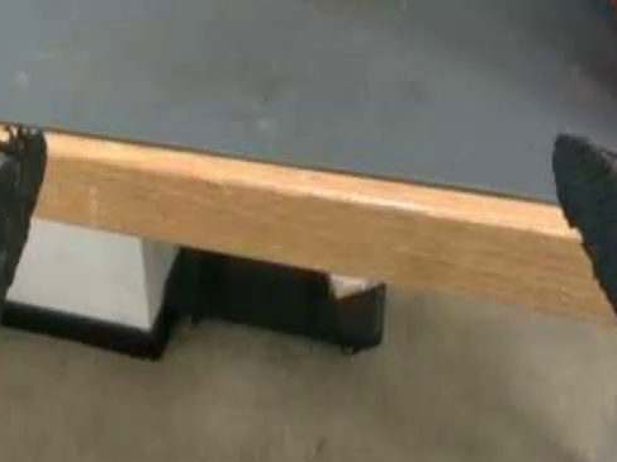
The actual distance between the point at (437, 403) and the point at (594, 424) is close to 11 inches.
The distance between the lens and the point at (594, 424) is 46 inches.
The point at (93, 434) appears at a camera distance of 44 inches.
